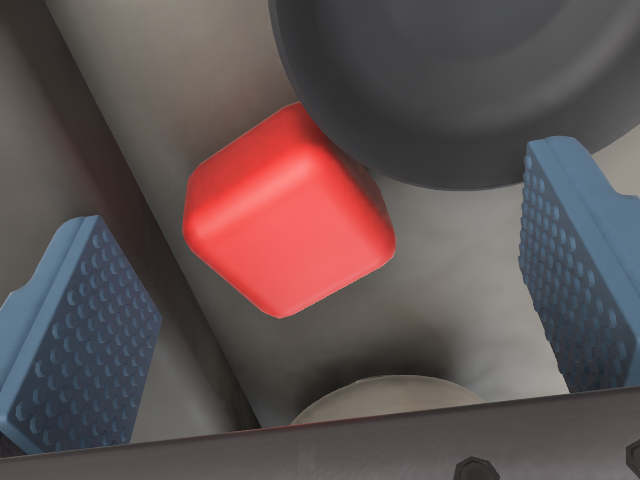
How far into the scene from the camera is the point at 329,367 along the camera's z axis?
0.224 metres

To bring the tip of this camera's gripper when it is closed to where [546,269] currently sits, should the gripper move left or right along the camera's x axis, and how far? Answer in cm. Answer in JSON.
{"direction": "right", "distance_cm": 4.7}

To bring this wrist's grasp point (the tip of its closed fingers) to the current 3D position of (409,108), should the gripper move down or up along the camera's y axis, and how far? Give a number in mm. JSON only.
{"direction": "up", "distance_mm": 34}

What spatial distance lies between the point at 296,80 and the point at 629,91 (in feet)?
0.267

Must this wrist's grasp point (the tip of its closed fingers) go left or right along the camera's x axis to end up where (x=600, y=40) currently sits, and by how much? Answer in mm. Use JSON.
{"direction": "right", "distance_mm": 69}

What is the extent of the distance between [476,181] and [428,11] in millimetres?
42

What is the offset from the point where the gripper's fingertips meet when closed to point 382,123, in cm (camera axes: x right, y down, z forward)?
(1.6, -2.9, 0.4)

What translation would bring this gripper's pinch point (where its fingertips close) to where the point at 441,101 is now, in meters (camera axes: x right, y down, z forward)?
(0.032, -0.036, 0.009)

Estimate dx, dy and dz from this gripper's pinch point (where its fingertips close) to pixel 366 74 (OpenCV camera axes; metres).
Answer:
(0.011, -0.041, 0.002)

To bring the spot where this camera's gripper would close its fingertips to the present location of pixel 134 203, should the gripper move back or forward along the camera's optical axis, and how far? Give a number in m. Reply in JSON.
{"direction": "forward", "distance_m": 0.020}

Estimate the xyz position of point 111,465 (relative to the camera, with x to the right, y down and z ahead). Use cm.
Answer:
(-2.6, 2.8, 6.8)

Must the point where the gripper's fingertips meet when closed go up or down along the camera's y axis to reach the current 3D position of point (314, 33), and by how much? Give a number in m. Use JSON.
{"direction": "up", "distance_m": 0.046}

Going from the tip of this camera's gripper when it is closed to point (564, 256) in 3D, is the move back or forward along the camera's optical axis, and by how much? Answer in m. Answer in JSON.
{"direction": "back", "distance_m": 0.033}

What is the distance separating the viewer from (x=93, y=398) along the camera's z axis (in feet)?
0.364

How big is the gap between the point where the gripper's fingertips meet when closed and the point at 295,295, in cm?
2.2

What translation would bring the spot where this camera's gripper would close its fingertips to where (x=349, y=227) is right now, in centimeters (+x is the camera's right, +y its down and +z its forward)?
(0.7, -0.3, 0.2)

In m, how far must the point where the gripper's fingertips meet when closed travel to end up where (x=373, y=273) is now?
0.064

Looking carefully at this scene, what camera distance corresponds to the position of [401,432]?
6.4 cm

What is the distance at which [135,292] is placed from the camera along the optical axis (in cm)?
13.6

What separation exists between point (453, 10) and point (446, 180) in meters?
0.040
